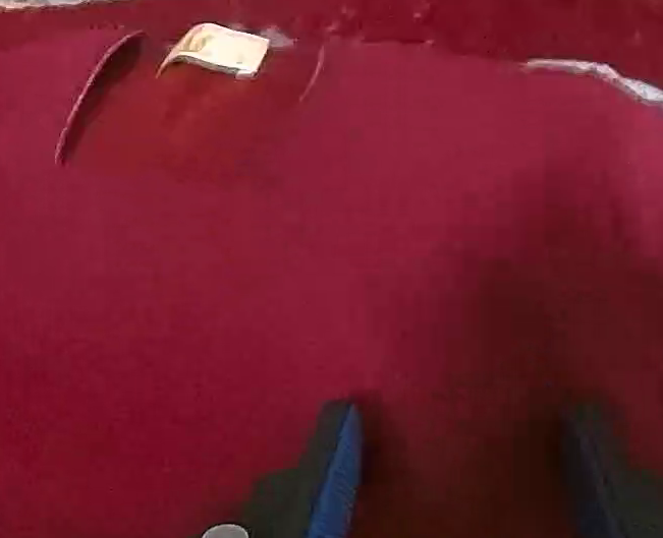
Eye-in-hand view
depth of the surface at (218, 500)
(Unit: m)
0.118 m
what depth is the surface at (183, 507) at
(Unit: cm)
11.8 cm
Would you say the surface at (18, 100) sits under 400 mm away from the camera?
yes
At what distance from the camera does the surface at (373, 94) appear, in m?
0.193 m
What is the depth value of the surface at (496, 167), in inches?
6.4 in
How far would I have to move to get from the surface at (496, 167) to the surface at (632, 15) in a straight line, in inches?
5.7 in
